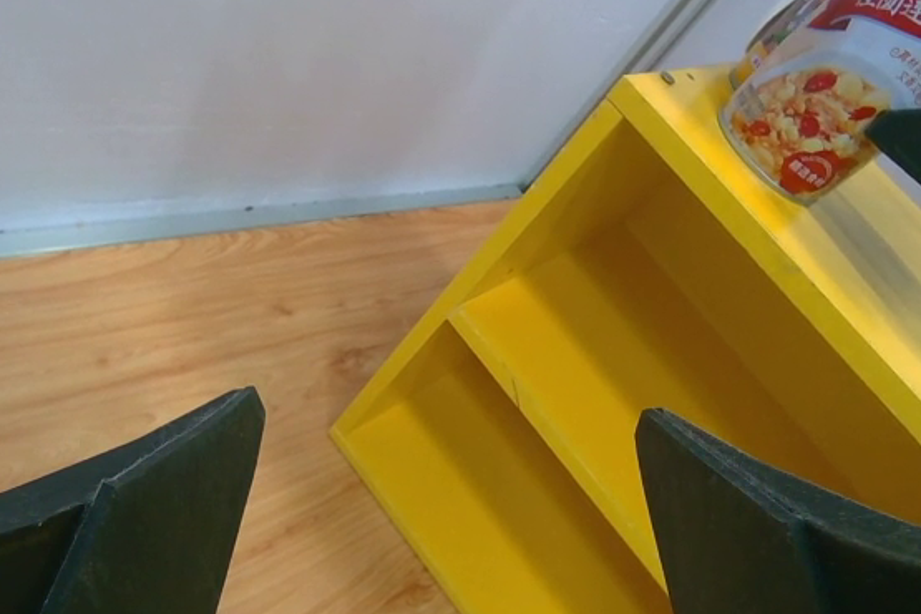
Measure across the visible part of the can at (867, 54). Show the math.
Real size ≈ 5.8 cm
Endpoints: (819, 3), (917, 107)
Size in the image = √((917 − 819)² + (107 − 3)²) = 143 px
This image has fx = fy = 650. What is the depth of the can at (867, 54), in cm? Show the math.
Distance from the camera = focal length × real size / size in the image = 650 × 5.8 / 143 = 26.4 cm
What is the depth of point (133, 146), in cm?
48.3
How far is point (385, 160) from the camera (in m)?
0.677
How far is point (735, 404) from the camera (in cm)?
47.0
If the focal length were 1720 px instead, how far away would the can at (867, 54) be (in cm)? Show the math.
Distance from the camera = focal length × real size / size in the image = 1720 × 5.8 / 143 = 69.8 cm
